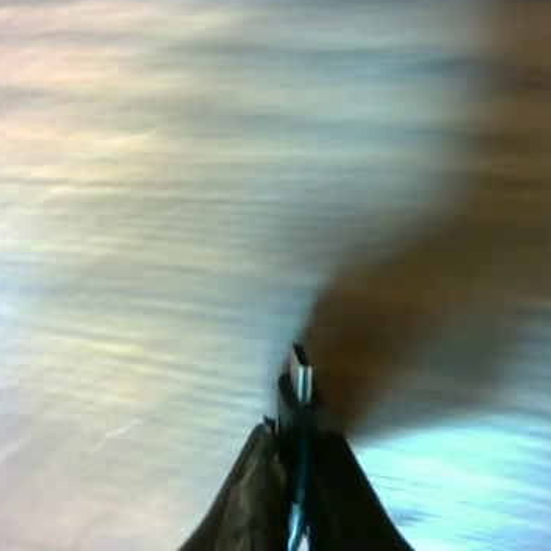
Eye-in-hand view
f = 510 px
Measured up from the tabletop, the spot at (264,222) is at 0.0 cm.
